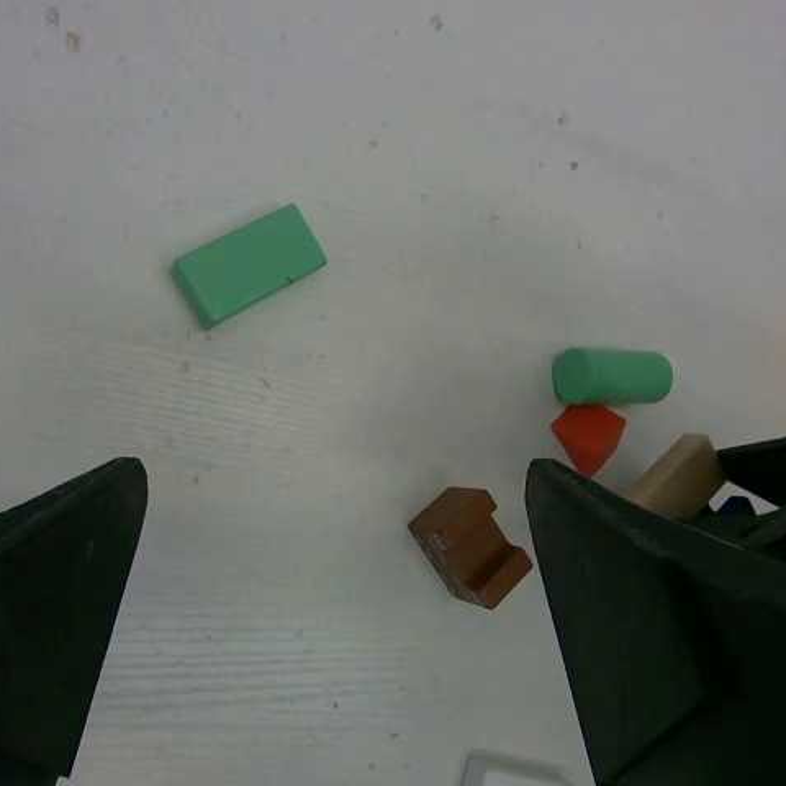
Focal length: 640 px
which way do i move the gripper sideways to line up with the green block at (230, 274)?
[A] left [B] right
[A]
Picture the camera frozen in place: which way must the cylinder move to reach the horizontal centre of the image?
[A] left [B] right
[A]
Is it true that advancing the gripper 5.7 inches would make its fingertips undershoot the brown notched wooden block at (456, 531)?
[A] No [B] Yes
[A]
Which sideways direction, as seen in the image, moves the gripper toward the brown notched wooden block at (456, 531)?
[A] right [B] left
[A]
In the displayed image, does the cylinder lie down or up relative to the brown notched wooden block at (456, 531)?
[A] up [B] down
[A]
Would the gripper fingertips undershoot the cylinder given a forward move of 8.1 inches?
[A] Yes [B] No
[B]
